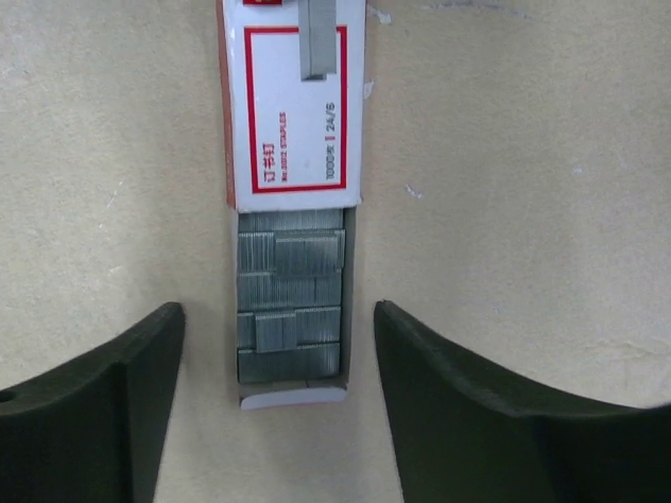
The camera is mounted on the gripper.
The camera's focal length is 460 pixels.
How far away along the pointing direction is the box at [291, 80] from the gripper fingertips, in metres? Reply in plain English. The fingertips would draw level with the box at [291, 80] after a forward move of 0.033 metres.
